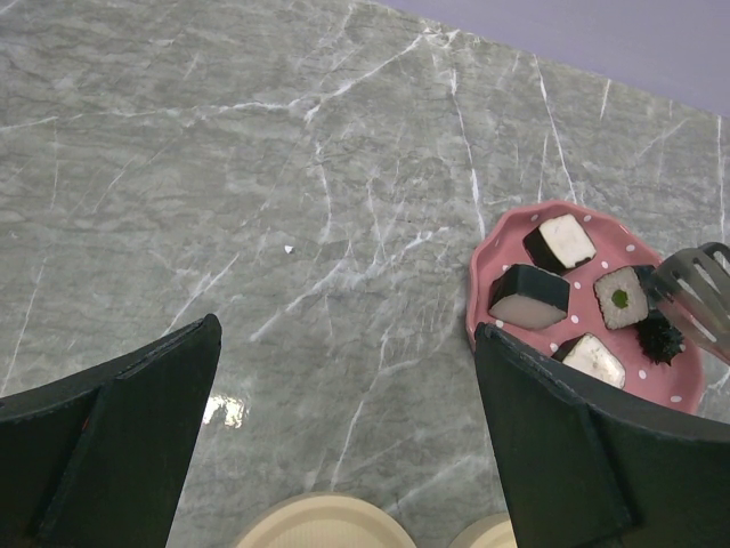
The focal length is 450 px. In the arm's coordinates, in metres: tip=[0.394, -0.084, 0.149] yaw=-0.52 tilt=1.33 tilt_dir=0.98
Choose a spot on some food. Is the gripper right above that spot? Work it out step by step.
Food: at (530, 297)
Going straight down, the gripper lands at: (289, 397)
Offset right in the picture ≈ 0.138 m
Offset up in the picture ≈ 0.061 m
Picture right, in the arm's axes = (cos(yaw), sin(yaw)) = (cos(-0.52), sin(-0.52)) = (0.868, -0.497)
Picture up, in the arm's axes = (-sin(yaw), cos(yaw)) = (0.497, 0.868)
Move = offset right × picture right + offset up × picture up = 0.138 × (0.868, -0.497) + 0.061 × (0.497, 0.868) = (0.150, -0.016) m
Target = tip + move = (0.394, -0.084) + (0.150, -0.016) = (0.544, -0.100) m
Distance to move = √(0.150² + (-0.016)²) = 0.151 m
Lined up (within 0.02 m)? 0.151 ≥ 0.02, so no
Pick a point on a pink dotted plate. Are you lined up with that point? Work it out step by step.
Pink dotted plate: at (675, 387)
Going straight down, the gripper lands at: (289, 397)
Offset right in the picture ≈ 0.282 m
Offset up in the picture ≈ 0.019 m
Picture right, in the arm's axes = (cos(yaw), sin(yaw)) = (cos(-0.52), sin(-0.52)) = (0.868, -0.497)
Picture up, in the arm's axes = (-sin(yaw), cos(yaw)) = (0.497, 0.868)
Move = offset right × picture right + offset up × picture up = 0.282 × (0.868, -0.497) + 0.019 × (0.497, 0.868) = (0.254, -0.124) m
Target = tip + move = (0.394, -0.084) + (0.254, -0.124) = (0.648, -0.208) m
Distance to move = √(0.254² + (-0.124)²) = 0.283 m
Lined up (within 0.02 m)? 0.283 ≥ 0.02, so no
